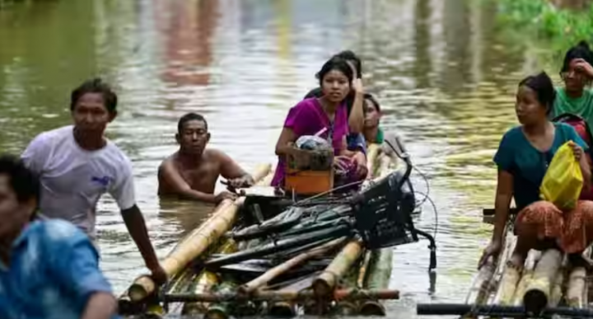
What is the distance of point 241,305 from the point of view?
1456cm

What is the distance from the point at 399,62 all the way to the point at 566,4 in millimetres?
26339

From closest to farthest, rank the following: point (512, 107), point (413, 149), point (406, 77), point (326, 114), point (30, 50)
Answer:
point (326, 114) < point (413, 149) < point (512, 107) < point (406, 77) < point (30, 50)

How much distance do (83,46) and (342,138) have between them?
32.8m

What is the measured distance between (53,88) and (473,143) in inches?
455

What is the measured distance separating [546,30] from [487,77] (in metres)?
17.1

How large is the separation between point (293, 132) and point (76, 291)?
11817 millimetres

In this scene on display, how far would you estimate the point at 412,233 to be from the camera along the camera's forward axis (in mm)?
16685

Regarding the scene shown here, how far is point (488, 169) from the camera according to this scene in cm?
2571

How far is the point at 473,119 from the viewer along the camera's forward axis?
3277 cm

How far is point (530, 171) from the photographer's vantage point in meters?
16.2

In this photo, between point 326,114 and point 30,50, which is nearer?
point 326,114

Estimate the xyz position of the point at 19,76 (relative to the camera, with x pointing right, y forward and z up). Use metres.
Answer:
(-4.08, 42.25, 1.22)

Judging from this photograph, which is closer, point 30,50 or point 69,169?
point 69,169

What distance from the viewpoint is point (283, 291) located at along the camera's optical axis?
14647 millimetres

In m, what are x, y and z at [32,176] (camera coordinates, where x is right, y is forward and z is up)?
(-0.81, 8.76, -0.05)

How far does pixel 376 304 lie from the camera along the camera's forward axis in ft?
47.9

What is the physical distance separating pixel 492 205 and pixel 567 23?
3480 centimetres

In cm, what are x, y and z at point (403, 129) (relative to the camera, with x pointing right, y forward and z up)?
(116, 3102, 32)

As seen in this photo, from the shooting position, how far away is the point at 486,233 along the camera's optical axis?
65.4 feet

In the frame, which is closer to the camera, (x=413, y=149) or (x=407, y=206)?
(x=407, y=206)

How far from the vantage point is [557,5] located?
72.0m

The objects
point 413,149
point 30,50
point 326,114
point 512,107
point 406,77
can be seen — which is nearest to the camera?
point 326,114
